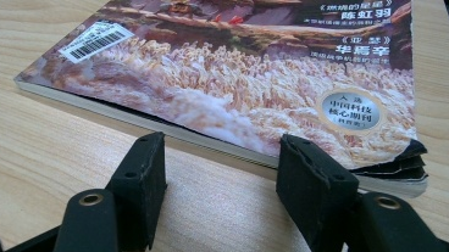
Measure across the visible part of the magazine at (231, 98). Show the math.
True span ~ 17.3 cm
Edge pixels: (51, 98), (413, 98)
Span in the image = 413 - 51 = 362 px
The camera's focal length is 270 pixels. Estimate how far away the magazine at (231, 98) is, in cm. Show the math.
Distance from the camera = focal length * true span / span in the image = 270 * 17.3 / 362 = 12.9 cm
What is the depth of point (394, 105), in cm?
11.8
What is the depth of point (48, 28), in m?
0.174
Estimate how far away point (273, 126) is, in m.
0.119
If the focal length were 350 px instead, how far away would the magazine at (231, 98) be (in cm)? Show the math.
Distance from the camera = focal length * true span / span in the image = 350 * 17.3 / 362 = 16.7 cm
